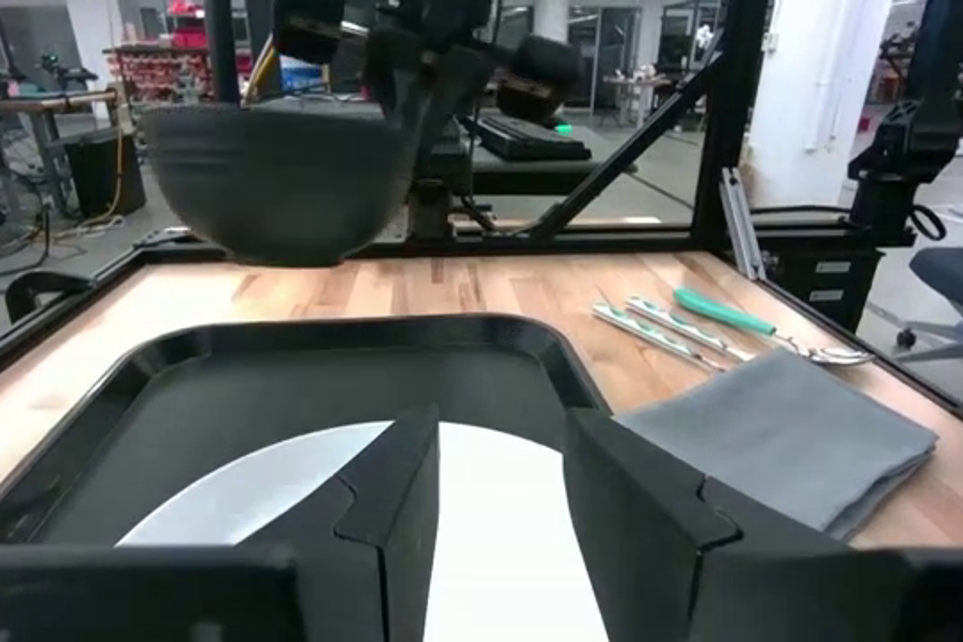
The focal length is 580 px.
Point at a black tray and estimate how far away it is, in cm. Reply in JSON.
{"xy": [223, 389], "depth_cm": 45.5}
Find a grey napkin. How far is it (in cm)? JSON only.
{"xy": [774, 428], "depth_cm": 36.6}
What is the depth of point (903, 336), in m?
2.112
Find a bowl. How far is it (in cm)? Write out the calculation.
Pixel: (284, 181)
Edge pixels: (158, 177), (403, 197)
Span in the image = sqrt((403 - 158)^2 + (197 - 177)^2) = 246 px
Physical span ≈ 12.0 cm
Depth = focal length * physical span / span in the image = 580 * 12.0 / 246 = 28.3 cm
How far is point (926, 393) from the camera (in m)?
0.430
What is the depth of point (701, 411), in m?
0.368
